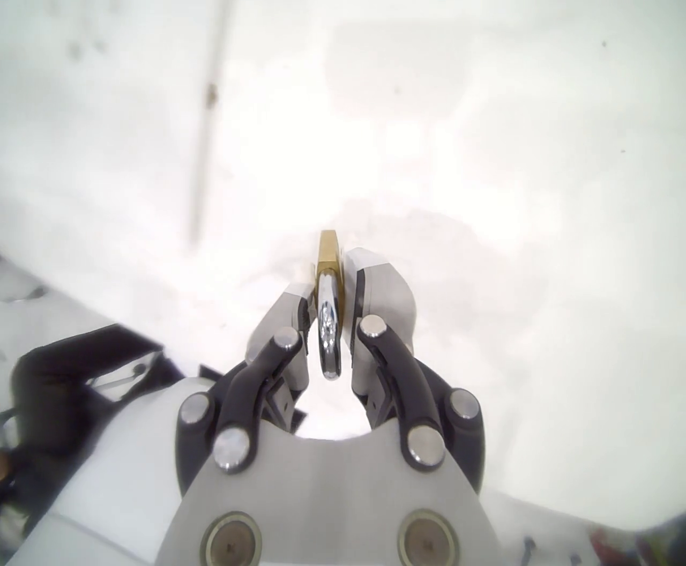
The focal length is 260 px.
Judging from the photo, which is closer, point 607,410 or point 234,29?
point 234,29

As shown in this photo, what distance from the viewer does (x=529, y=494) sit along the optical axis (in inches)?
9.55

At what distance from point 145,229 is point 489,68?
0.254 metres

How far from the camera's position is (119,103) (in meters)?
0.163

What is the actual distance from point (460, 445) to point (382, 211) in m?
0.127

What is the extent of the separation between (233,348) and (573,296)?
0.890 feet

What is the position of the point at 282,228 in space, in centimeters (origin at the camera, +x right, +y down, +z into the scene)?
(-3.7, -2.9, 18.0)

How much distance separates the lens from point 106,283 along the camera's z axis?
0.813 ft

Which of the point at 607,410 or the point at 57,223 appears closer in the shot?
the point at 607,410

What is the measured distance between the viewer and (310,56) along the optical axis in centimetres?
13.3

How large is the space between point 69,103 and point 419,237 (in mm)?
265

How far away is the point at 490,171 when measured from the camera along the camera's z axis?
13.7 cm

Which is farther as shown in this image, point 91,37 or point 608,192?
point 91,37

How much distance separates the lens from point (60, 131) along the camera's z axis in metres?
0.182

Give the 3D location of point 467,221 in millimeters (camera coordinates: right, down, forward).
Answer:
(78, -29, 151)

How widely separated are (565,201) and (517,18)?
9.3 cm

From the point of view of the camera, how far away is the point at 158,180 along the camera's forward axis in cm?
18.3

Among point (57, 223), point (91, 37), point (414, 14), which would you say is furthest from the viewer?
point (57, 223)

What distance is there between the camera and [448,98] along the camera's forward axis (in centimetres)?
12.7

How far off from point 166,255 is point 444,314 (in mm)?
224

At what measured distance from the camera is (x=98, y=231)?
0.719ft

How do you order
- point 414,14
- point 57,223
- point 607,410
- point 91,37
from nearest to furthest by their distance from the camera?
point 414,14, point 91,37, point 607,410, point 57,223

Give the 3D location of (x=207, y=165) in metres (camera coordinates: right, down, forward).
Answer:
(-0.086, -0.070, 0.171)
